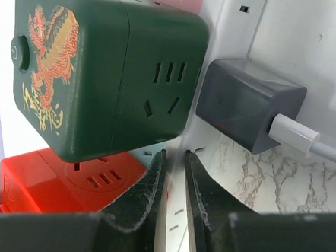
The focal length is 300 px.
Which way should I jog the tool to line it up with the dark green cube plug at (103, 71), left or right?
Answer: left
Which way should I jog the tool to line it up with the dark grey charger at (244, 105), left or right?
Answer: right
